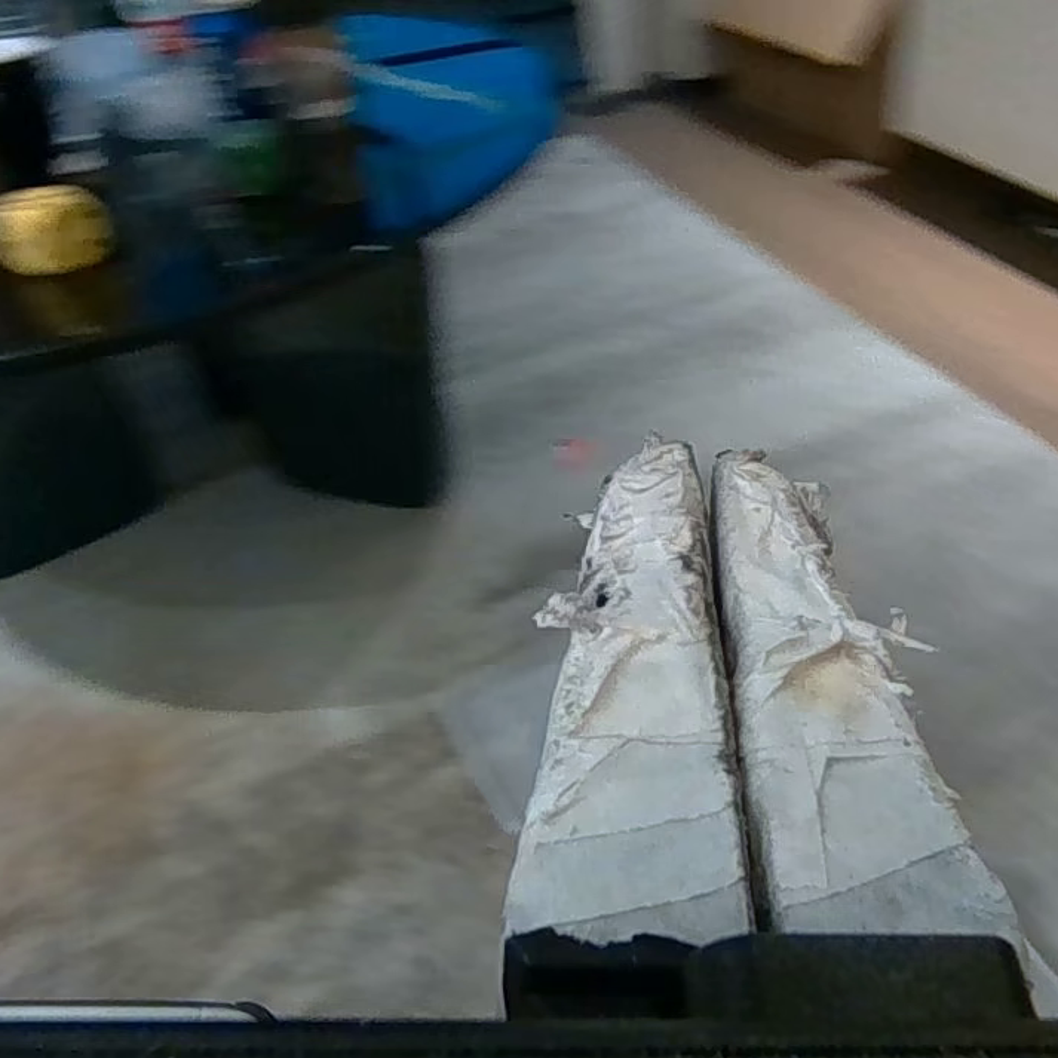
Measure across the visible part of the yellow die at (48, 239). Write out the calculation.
Physical size ≈ 6.1 cm
Edge pixels: (41, 188), (54, 273)
Size in pixels = √((54 − 41)² + (273 − 188)²) = 86 px
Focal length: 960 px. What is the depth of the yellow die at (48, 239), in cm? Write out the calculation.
Distance from the camera = focal length × physical size ÷ size in pixels = 960 × 6.1 ÷ 86 = 68.1 cm
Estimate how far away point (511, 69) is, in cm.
102.8
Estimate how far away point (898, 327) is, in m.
1.428
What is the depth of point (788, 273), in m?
1.578
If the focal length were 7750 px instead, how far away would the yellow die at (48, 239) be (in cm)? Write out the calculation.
Distance from the camera = focal length × physical size ÷ size in pixels = 7750 × 6.1 ÷ 86 = 549.7 cm
